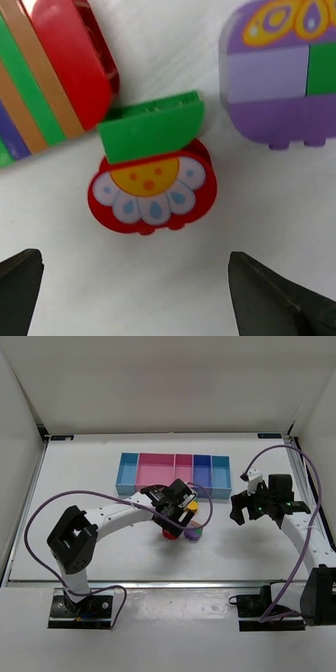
Looking at the gripper, is the purple-and-green chunk at x=307, y=72 off to its left or its right? Answer: right
Would the hand remain short of the purple-and-green chunk at x=307, y=72 following a 3 centimeters forward move along its axis? Answer: yes
